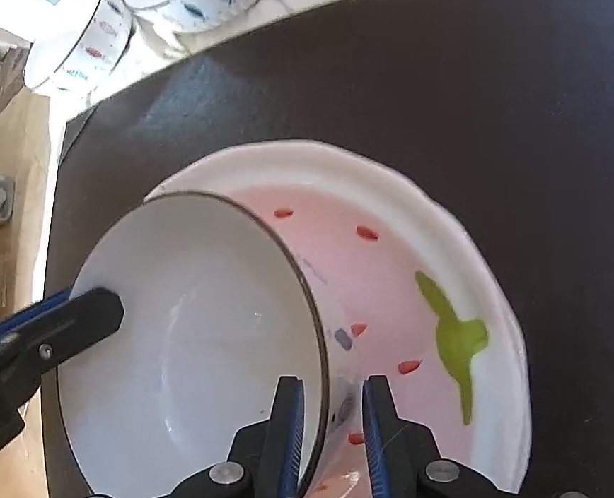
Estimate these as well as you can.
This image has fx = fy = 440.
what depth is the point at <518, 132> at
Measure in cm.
16.2 cm
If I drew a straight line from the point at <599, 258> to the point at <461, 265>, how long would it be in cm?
6.7 cm
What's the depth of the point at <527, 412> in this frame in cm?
10.7 cm
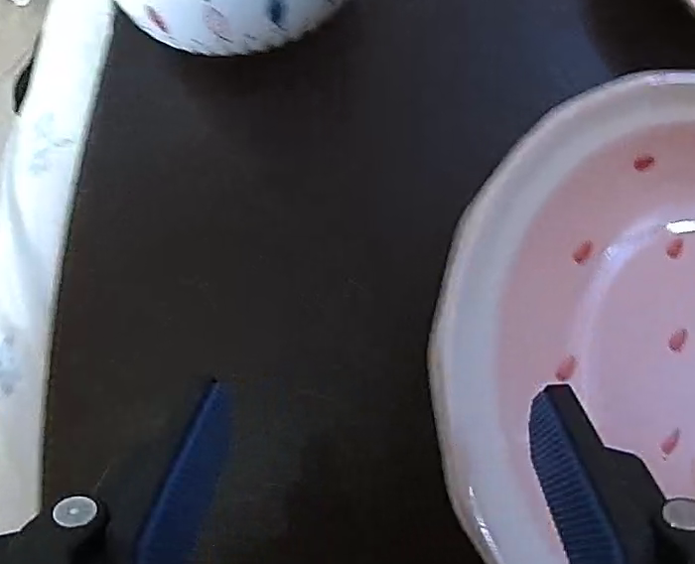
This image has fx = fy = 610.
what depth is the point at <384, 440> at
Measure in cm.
17.9 cm
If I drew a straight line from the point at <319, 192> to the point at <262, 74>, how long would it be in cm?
5.7 cm
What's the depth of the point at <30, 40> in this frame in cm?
82.0 cm
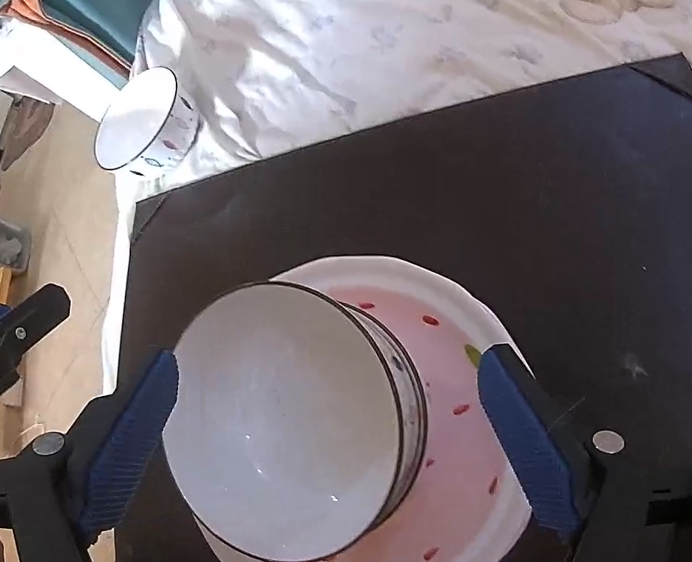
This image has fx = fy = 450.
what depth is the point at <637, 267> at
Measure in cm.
21.4 cm
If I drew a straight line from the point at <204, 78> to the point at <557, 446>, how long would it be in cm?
44.7 cm
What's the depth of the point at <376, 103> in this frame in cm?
32.0 cm
